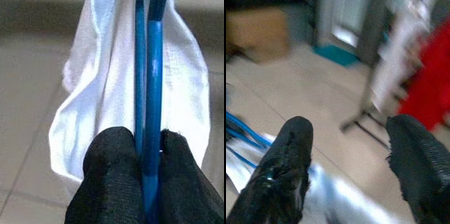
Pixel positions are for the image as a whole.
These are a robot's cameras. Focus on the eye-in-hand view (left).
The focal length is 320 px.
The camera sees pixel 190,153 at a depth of 3.0 inches.
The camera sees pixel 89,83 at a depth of 5.4 inches.
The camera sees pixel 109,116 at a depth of 4.6 inches.
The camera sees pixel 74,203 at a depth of 2.7 inches.
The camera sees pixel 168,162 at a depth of 2.8 inches.
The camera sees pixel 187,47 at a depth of 6.0 inches.
